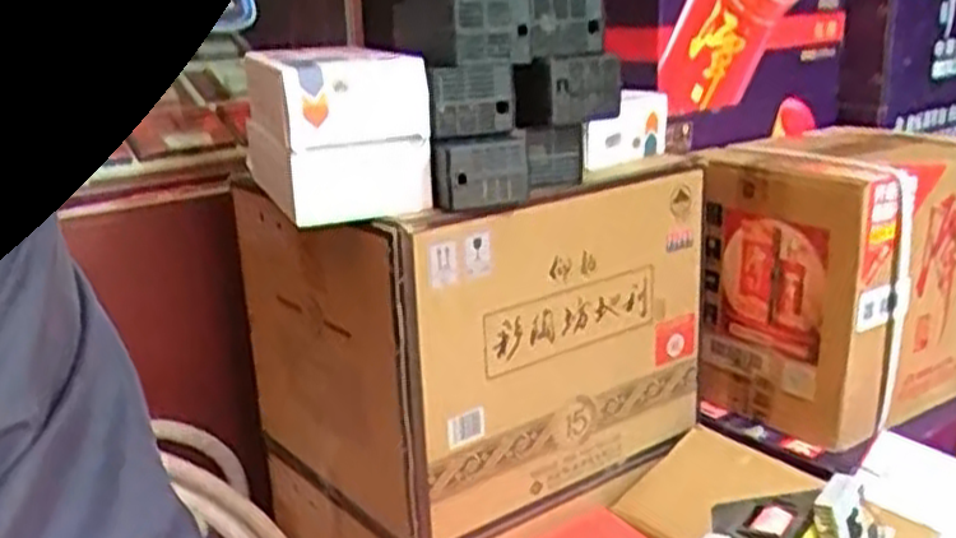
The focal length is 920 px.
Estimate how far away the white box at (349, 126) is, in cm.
81.1
